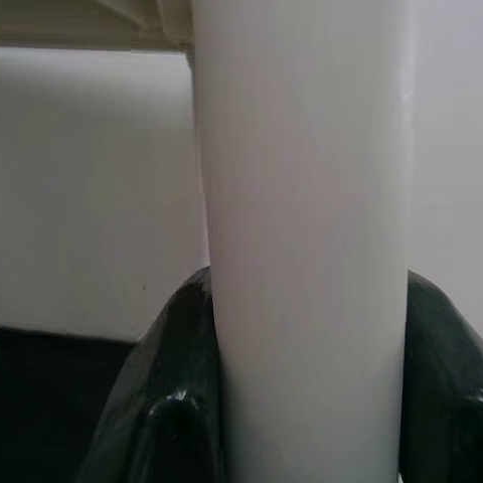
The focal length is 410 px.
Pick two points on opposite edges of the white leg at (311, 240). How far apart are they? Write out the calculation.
Physical span ~ 3.2 cm
Endpoints: (209, 242), (404, 240)
Span in pixels = sqrt((404 - 209)**2 + (242 - 240)**2) = 195 px
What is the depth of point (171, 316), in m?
0.07
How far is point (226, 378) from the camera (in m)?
0.07
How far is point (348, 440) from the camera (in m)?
0.06
